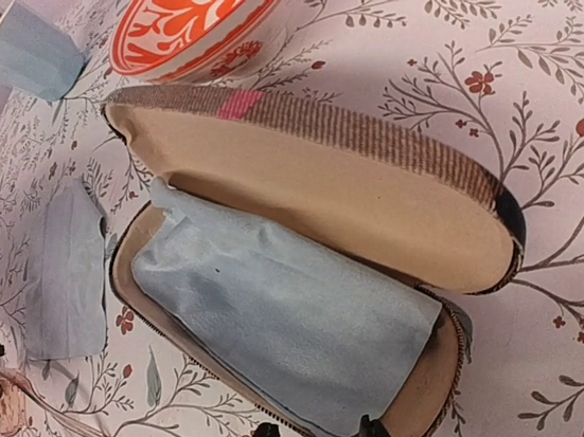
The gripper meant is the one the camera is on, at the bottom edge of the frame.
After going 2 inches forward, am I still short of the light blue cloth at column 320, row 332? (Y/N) N
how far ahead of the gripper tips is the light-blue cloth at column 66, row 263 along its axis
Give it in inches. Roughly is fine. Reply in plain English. The light-blue cloth at column 66, row 263 is 5 inches ahead.
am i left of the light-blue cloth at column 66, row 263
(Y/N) N
